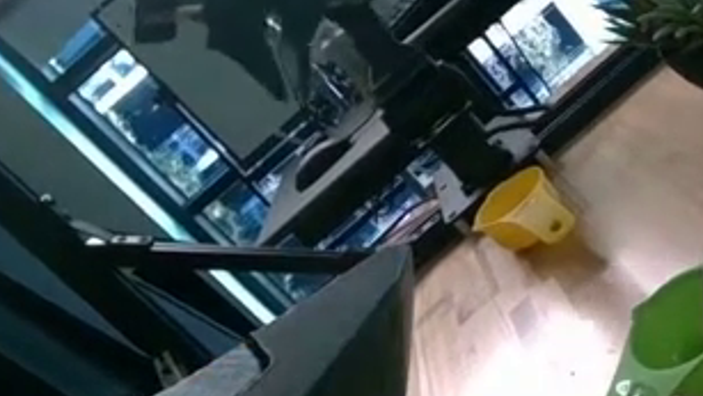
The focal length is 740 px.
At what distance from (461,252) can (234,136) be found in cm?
282.1

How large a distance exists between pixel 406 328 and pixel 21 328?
3.226 metres

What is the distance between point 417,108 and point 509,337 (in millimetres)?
273

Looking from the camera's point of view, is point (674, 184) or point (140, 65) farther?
point (140, 65)

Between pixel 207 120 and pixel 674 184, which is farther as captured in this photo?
pixel 207 120

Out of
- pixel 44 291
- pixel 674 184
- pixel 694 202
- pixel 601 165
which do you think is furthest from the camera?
pixel 44 291

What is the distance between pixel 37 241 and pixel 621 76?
1.949ft

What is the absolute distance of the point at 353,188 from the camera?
45.85 inches

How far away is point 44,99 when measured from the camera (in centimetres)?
349.1

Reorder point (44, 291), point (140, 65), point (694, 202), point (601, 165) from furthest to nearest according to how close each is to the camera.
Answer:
point (140, 65) > point (44, 291) > point (601, 165) > point (694, 202)

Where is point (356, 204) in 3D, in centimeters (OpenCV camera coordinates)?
(1.3, 1.0, 117.4)

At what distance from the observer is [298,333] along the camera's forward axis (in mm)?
79

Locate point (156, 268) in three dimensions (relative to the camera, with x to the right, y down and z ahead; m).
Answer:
(-0.187, 0.069, 0.796)

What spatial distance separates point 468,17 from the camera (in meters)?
1.096

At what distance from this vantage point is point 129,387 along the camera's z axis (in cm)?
315.6

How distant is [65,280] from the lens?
2.609 feet

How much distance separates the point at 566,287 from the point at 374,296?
17.89 inches

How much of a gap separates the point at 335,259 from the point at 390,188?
396mm

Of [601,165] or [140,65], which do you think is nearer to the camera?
[601,165]

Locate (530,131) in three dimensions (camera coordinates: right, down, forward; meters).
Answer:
(0.188, -0.069, 0.761)

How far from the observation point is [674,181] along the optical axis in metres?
0.508

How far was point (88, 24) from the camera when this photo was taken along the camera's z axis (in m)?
3.341

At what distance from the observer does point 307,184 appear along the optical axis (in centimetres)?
126.6
